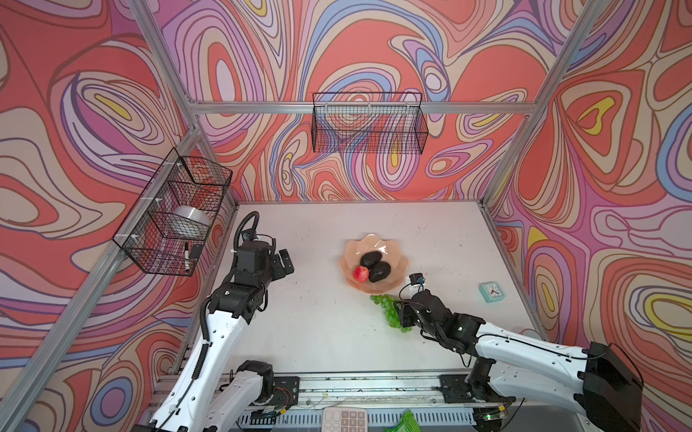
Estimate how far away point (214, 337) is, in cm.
45.5
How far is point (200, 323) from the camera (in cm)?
46.1
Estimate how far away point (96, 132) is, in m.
0.586
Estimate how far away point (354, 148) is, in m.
1.085
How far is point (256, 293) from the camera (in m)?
0.530
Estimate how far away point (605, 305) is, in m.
0.690
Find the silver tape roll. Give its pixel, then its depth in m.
(194, 212), 0.752 m
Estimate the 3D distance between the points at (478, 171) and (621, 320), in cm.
71.2
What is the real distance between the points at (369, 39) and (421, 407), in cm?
108.0
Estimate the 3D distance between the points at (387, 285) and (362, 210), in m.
0.436
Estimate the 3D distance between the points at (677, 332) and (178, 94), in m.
1.418
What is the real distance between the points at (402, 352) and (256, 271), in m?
0.540
